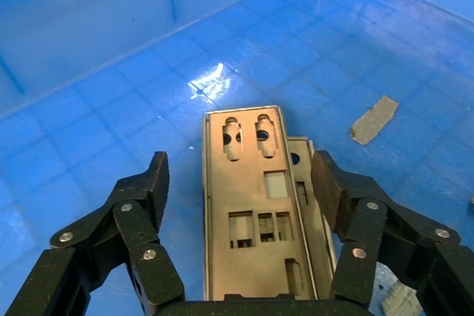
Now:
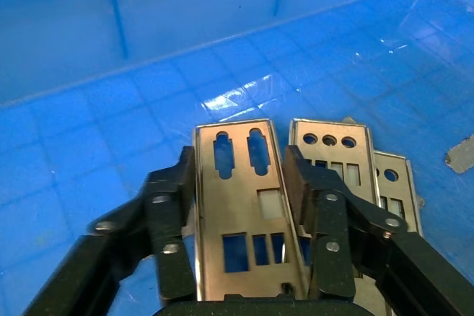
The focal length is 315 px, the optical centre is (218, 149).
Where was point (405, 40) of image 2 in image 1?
[307, 22]
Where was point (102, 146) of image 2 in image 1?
[3, 186]
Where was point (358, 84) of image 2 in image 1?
[262, 75]
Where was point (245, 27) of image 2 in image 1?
[146, 38]
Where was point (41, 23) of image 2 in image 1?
out of view
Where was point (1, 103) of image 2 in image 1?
out of view
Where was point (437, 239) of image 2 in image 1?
hidden
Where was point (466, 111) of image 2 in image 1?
[369, 81]
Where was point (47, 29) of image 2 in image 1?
out of view
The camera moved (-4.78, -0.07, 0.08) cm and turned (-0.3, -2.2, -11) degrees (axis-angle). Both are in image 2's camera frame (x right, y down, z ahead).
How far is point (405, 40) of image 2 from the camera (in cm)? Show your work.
In image 1: (307, 22)
Lens distortion: small
Corrected for the turn = (307, 22) rotated by (0.3, 2.2, 11) degrees = (344, 39)
Disparity in x = 344 - 405 = -61 px
Pixels from centre = 344 - 218 = 126 px
Depth = (focal length * move right - pixels from centre * move ahead) / disparity = (315 * (-4.78) - 126 * 0.08) / (-61) = (-1505.7 - 10.08) / (-61) = -1515.78 / (-61) = 24.8 cm
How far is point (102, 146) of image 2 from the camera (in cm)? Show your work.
In image 1: (3, 186)
Lens distortion: small
Corrected for the turn = (3, 186) rotated by (0.3, 2.2, 11) degrees = (17, 144)
Disparity in x = 17 - 102 = -85 px
Pixels from centre = 17 - 218 = -201 px
Depth = (focal length * move right - pixels from centre * move ahead) / disparity = (315 * (-4.78) - (-201) * 0.08) / (-85) = (-1505.7 - (-16.08)) / (-85) = -1489.62 / (-85) = 17.5 cm
